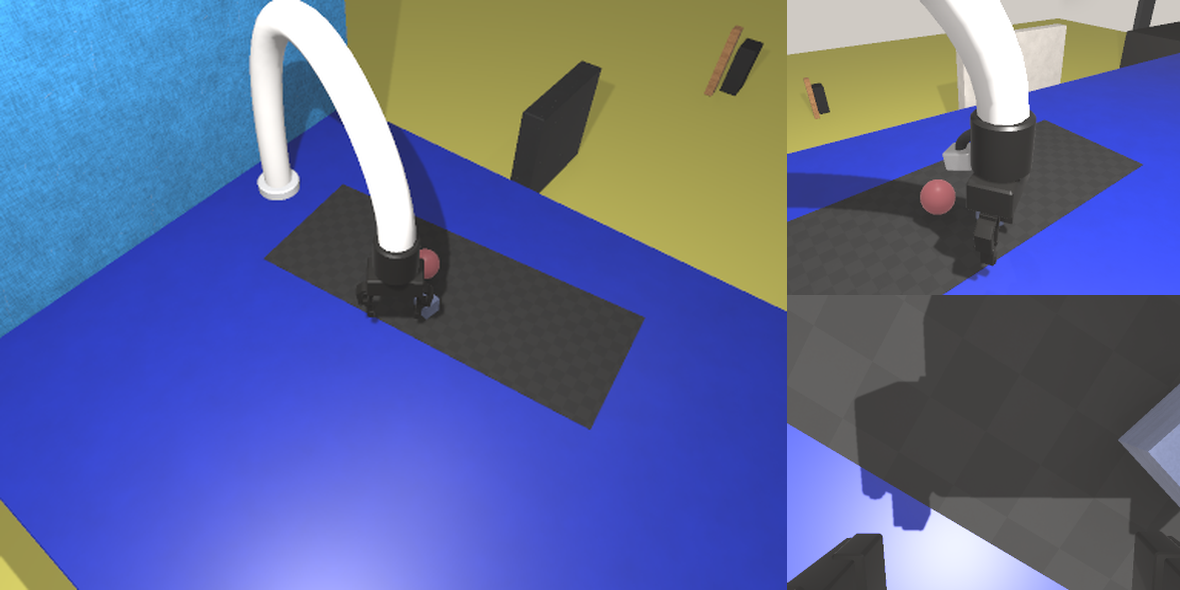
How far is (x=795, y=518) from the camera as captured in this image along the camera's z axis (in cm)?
14.8

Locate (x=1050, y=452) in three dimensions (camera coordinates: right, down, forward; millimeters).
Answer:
(23, 4, 138)

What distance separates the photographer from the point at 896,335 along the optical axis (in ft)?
0.45

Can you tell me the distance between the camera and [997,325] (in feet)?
0.44

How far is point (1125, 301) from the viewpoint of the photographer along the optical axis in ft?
0.43

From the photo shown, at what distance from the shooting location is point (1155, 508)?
0.14 metres

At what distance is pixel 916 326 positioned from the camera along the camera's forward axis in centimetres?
13.7

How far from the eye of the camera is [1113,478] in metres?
0.14

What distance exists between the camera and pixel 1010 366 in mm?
136

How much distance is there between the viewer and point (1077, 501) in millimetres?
138
